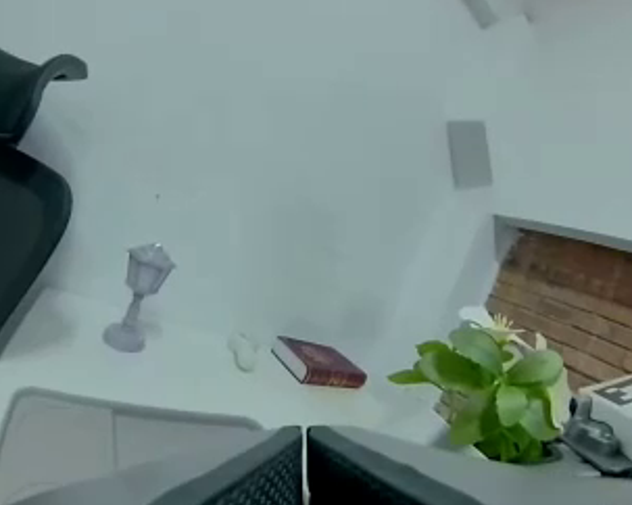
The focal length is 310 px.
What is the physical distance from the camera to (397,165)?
898 mm

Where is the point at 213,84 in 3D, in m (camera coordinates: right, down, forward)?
(-0.211, -0.358, 0.607)

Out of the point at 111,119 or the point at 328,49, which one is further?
the point at 328,49

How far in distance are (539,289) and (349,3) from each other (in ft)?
3.28

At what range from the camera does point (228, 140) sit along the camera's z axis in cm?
64.9

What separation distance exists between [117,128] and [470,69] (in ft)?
3.66

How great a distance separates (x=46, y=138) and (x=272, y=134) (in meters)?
0.47

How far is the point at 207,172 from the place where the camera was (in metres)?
0.64

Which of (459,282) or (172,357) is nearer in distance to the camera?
(172,357)

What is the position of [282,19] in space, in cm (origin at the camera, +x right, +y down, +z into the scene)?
(-7.1, -54.4, 64.6)

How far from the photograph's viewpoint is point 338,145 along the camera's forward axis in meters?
0.79

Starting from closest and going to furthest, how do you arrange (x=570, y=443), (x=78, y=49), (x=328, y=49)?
(x=570, y=443), (x=78, y=49), (x=328, y=49)

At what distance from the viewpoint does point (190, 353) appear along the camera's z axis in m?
0.57

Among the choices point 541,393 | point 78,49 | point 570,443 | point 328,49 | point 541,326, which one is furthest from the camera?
point 541,326

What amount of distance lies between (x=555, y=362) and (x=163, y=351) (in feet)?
1.88

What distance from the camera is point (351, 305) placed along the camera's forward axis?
912 millimetres

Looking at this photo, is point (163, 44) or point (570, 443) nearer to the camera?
point (570, 443)

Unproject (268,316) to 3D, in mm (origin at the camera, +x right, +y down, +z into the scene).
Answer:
(-121, 161, 779)

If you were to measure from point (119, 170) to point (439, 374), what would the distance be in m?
0.64

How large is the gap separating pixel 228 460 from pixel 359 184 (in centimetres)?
82.1

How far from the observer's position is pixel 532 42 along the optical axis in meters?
1.03

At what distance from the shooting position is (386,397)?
0.94m

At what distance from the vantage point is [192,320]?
0.68 m
